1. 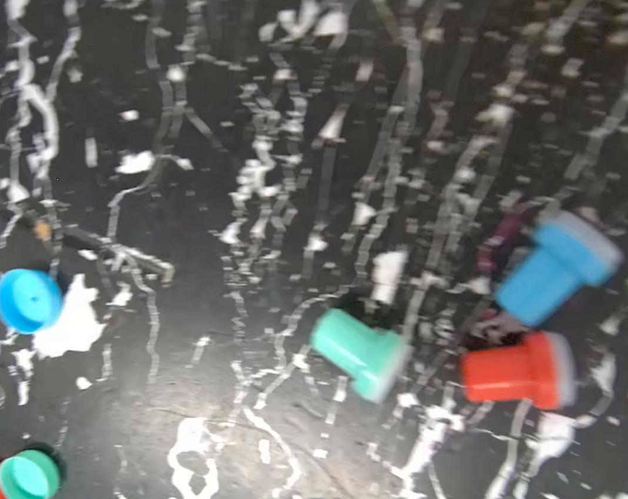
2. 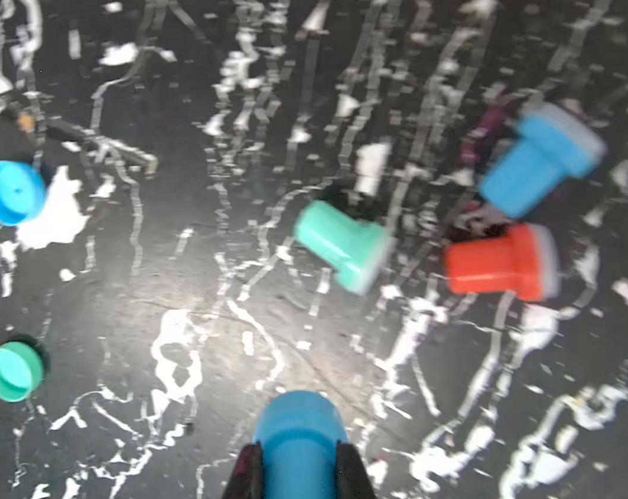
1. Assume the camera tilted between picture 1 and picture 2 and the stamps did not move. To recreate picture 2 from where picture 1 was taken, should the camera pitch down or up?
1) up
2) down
2) down
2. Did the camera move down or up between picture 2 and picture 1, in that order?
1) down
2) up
2) up
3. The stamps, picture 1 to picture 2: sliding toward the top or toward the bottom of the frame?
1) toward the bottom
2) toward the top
2) toward the top
